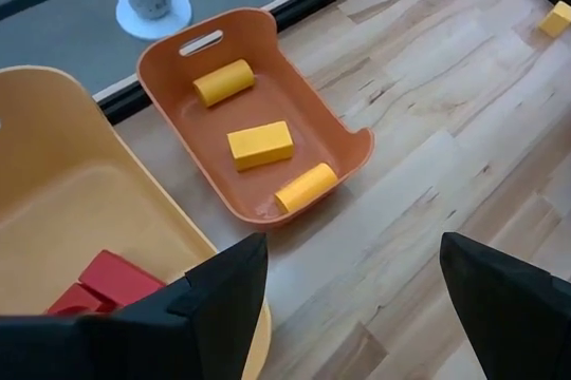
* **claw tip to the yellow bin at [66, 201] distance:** 33.0 cm
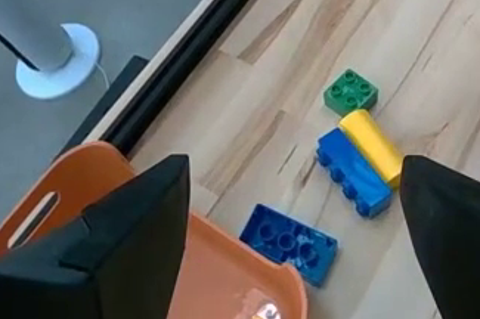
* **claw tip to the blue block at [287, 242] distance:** 24.8 cm
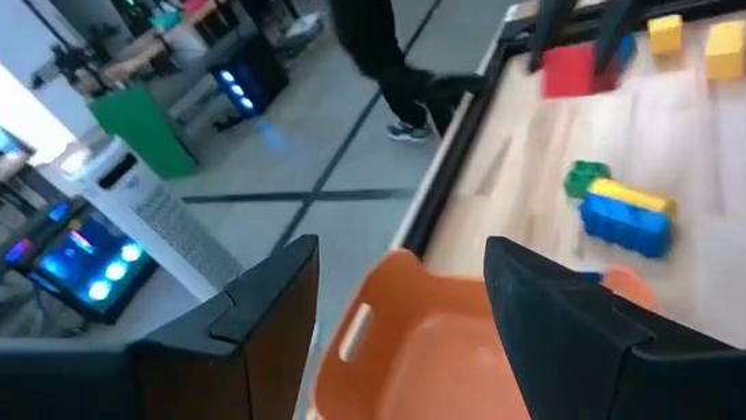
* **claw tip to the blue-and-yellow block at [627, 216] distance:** 30.8 cm
